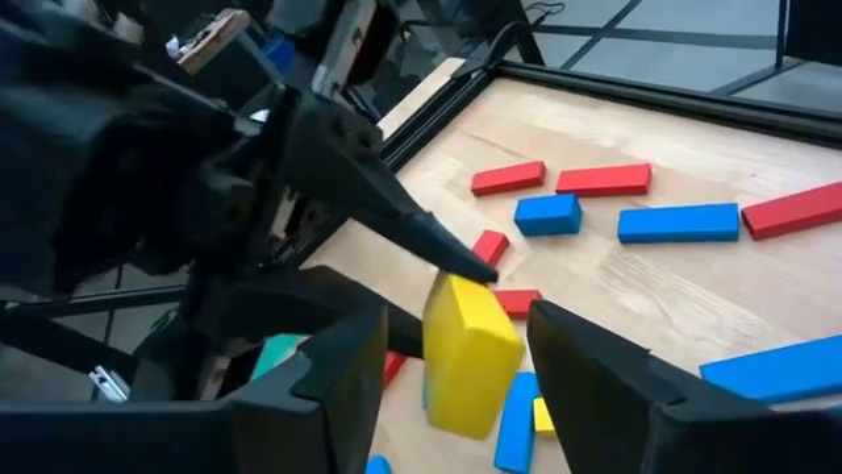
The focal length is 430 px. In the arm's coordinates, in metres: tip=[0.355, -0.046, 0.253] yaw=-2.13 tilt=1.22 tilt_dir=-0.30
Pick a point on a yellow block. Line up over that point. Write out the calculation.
Yellow block: at (471, 341)
Spot straight below the gripper: (464, 312)
Error right in the picture ≈ 0.005 m
Error up in the picture ≈ -0.014 m
Picture right, in the arm's axes = (cos(yaw), sin(yaw)) = (cos(-2.13), sin(-2.13)) = (-0.531, -0.848)
Picture up, in the arm's axes = (-sin(yaw), cos(yaw)) = (0.848, -0.531)
Move = error right × picture right + error up × picture up = 0.005 × (-0.531, -0.848) + (-0.014) × (0.848, -0.531) = (-0.015, 0.003) m
Goal = tip + move = (0.355, -0.046) + (-0.015, 0.003) = (0.340, -0.043) m
Distance to move = √((-0.015)² + 0.003²) = 0.015 m
Lined up before the move (within 0.02 m)? 0.015 < 0.02, so yes
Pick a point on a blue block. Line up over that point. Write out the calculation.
Blue block: at (793, 373)
Spot straight below the gripper: (464, 312)
Error right in the picture ≈ 0.093 m
Error up in the picture ≈ 0.062 m, after correcting for the viewing angle (in raw pixels, the point is below the landing spot)
Picture right, in the arm's axes = (cos(yaw), sin(yaw)) = (cos(-2.13), sin(-2.13)) = (-0.531, -0.848)
Picture up, in the arm's axes = (-sin(yaw), cos(yaw)) = (0.848, -0.531)
Move = error right × picture right + error up × picture up = 0.093 × (-0.531, -0.848) + 0.062 × (0.848, -0.531) = (0.003, -0.112) m
Goal = tip + move = (0.355, -0.046) + (0.003, -0.112) = (0.358, -0.158) m
Distance to move = √(0.003² + (-0.112)²) = 0.112 m
Lined up before the move (within 0.02 m)? 0.112 ≥ 0.02, so no
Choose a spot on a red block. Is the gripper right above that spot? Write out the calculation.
Red block: at (787, 215)
Spot straight below the gripper: (464, 312)
Error right in the picture ≈ 0.148 m
Error up in the picture ≈ 0.175 m
Picture right, in the arm's axes = (cos(yaw), sin(yaw)) = (cos(-2.13), sin(-2.13)) = (-0.531, -0.848)
Picture up, in the arm's axes = (-sin(yaw), cos(yaw)) = (0.848, -0.531)
Move = error right × picture right + error up × picture up = 0.148 × (-0.531, -0.848) + 0.175 × (0.848, -0.531) = (0.070, -0.218) m
Goal = tip + move = (0.355, -0.046) + (0.070, -0.218) = (0.425, -0.264) m
Distance to move = √(0.070² + (-0.218)²) = 0.229 m
Lined up (within 0.02 m)? 0.229 ≥ 0.02, so no
